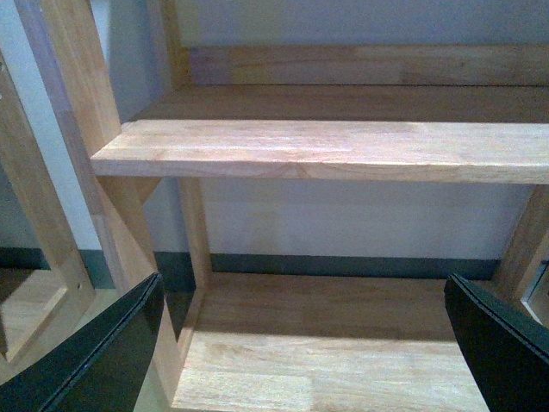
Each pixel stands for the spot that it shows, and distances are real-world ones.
distance from the point at [185, 345] to the point at [268, 101] is roughly 0.434 m
The point at [171, 360] and the point at [513, 271] sit about 0.658 m from each other.
The point at [200, 383] appears at a camera distance of 0.548 m.
Between the point at [171, 360] and the point at [185, 345], the object deeper in the scene is the point at [185, 345].
Comparing the point at [513, 271] and the point at [268, 101], the more distant object is the point at [513, 271].
The camera is separated from the point at [341, 344] by 0.608 m.
distance from the point at [341, 344] to the point at [200, 383] is roughly 0.250 m
